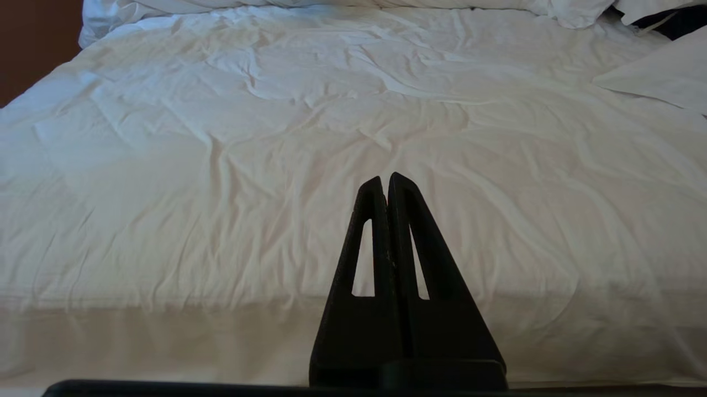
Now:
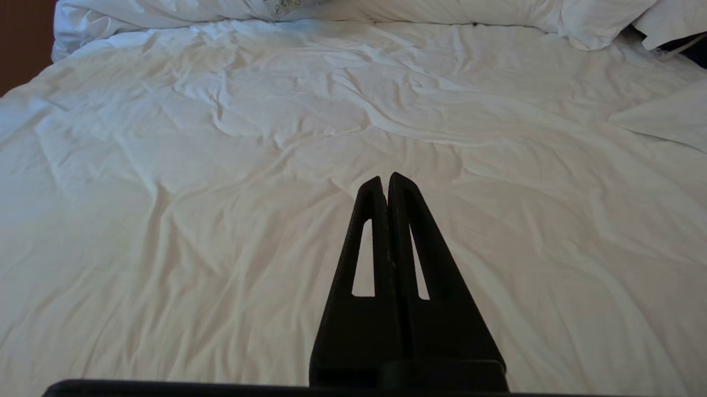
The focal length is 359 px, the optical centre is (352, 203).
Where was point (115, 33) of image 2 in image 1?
[142, 18]
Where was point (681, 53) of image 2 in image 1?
[655, 29]
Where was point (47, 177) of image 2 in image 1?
[112, 132]
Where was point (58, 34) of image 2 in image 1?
[88, 19]
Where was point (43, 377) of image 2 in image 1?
[148, 268]
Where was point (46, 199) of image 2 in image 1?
[115, 148]
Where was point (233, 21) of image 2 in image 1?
[250, 7]
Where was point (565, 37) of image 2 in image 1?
[555, 18]
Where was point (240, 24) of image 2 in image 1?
[257, 9]
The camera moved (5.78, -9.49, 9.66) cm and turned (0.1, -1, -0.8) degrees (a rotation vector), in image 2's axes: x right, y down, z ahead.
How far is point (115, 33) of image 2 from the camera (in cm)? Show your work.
Match in image 1: (142, 18)
Lens distortion: small
With the camera's turn undone = (142, 18) rotated by (-0.1, 1, 0.8) degrees = (153, 18)
Disparity in x = 153 - 115 = 38 px
Pixels from centre = 153 - 352 = -199 px
Depth = (focal length * move right - pixels from centre * move ahead) / disparity = (359 * 5.78 - (-199) * 9.66) / 38 = (2075.02 - (-1922.34)) / 38 = 3997.36 / 38 = 105.2 cm
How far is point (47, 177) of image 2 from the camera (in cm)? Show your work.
Match in image 1: (112, 132)
Lens distortion: small
With the camera's turn undone = (112, 132) rotated by (-0.1, 1, 0.8) degrees = (122, 130)
Disparity in x = 122 - 47 = 75 px
Pixels from centre = 122 - 352 = -230 px
Depth = (focal length * move right - pixels from centre * move ahead) / disparity = (359 * 5.78 - (-230) * 9.66) / 75 = (2075.02 - (-2221.8)) / 75 = 4296.82 / 75 = 57.3 cm
